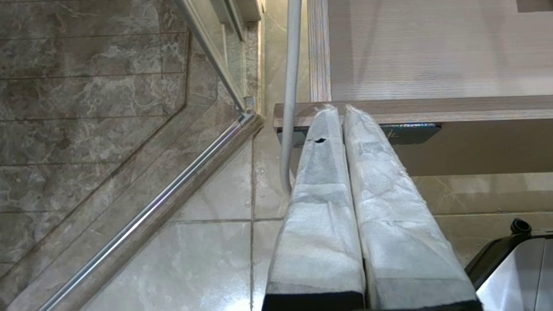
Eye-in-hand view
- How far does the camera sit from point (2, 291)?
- About 24.5 inches from the camera.
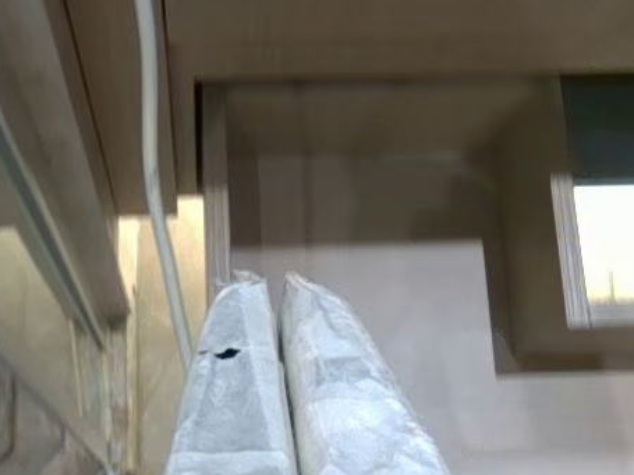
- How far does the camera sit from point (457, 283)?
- About 31.2 inches from the camera.
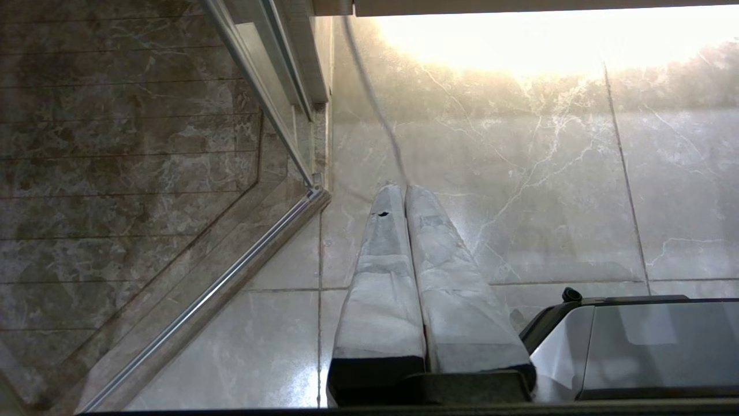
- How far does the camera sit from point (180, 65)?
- About 28.2 inches from the camera.
